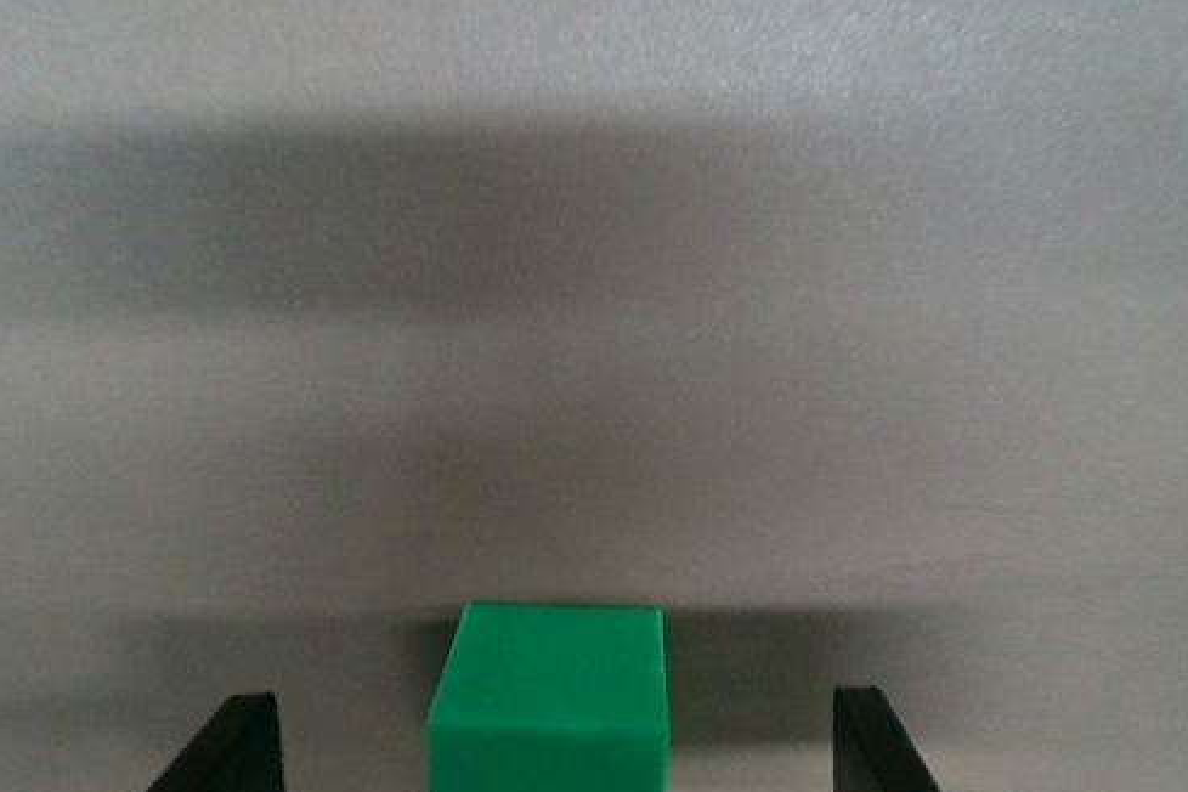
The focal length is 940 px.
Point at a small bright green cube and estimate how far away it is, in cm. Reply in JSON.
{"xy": [547, 727], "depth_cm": 13.3}
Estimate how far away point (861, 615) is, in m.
0.17
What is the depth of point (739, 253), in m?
0.15
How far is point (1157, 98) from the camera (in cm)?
14.2
